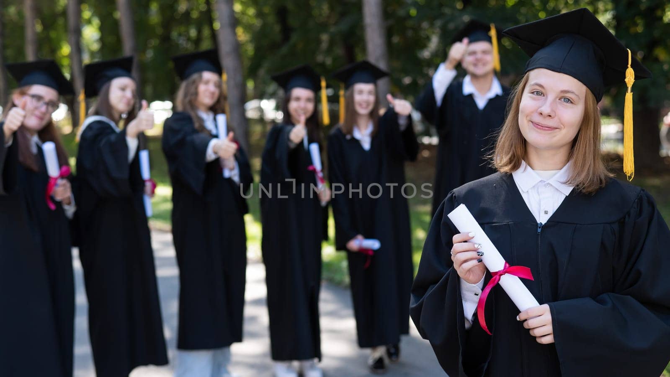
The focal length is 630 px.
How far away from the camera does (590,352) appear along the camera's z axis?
2.06m

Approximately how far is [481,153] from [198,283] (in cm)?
223

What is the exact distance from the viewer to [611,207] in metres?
2.15

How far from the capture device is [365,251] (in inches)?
191

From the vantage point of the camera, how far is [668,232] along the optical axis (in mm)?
2148

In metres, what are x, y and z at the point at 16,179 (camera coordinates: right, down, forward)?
(-1.93, -0.05, 3.83)

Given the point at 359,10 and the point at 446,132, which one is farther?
the point at 359,10

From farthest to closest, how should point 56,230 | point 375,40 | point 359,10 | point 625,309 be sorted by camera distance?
point 359,10 > point 375,40 > point 56,230 > point 625,309

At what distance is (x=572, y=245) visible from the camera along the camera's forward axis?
2139 millimetres

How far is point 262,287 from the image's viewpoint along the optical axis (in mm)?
7258

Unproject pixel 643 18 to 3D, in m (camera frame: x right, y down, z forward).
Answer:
(4.96, -2.73, 10.19)

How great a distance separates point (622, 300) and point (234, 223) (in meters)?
3.10

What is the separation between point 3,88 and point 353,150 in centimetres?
1686

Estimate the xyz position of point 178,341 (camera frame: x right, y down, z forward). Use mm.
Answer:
(-1129, 1105, 4582)

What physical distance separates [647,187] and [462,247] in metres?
10.4

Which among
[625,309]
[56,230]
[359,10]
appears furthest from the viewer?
[359,10]

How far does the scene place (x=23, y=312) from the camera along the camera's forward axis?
13.0 ft

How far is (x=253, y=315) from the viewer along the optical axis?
6.29 m

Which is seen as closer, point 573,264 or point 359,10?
point 573,264

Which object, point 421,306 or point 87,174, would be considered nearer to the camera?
point 421,306

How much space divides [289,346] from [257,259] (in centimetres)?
392

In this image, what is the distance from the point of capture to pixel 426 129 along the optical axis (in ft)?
43.9

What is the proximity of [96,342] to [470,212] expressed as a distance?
10.4ft
